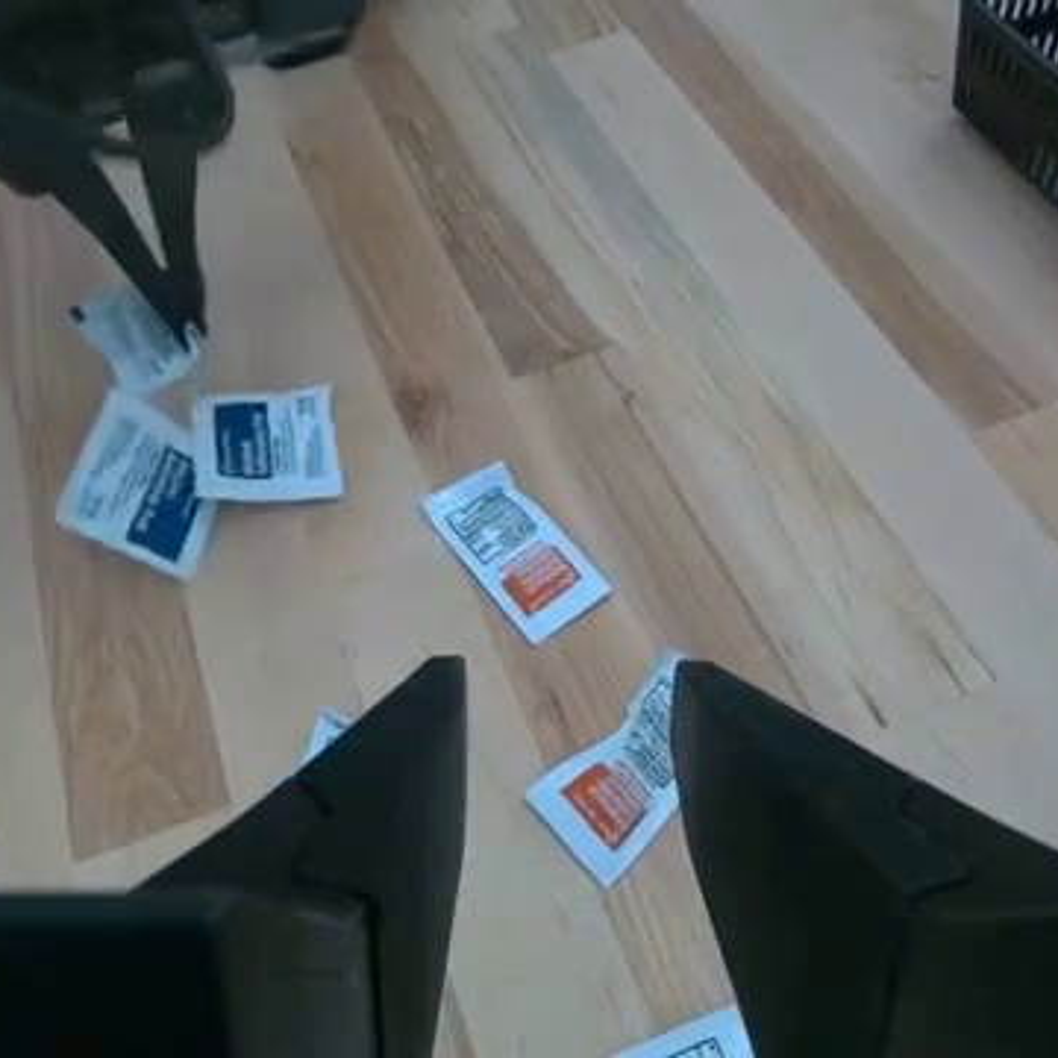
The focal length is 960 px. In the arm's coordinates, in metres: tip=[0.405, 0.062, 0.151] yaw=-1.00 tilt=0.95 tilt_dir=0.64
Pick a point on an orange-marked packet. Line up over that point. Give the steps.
Orange-marked packet: pixel (515, 551)
Spot straight below the gripper: (582, 954)
Error right in the picture ≈ -0.015 m
Error up in the picture ≈ 0.120 m
Picture right, in the arm's axes = (cos(yaw), sin(yaw)) = (cos(-1.00), sin(-1.00)) = (0.540, -0.841)
Picture up, in the arm's axes = (-sin(yaw), cos(yaw)) = (0.841, 0.540)
Move = error right × picture right + error up × picture up = -0.015 × (0.540, -0.841) + 0.120 × (0.841, 0.540) = (0.093, 0.077) m
Target = tip + move = (0.405, 0.062) + (0.093, 0.077) = (0.498, 0.139) m
Distance to move = √(0.093² + 0.077²) = 0.121 m
Lined up before moving (within 0.02 m)? 0.121 ≥ 0.02, so no
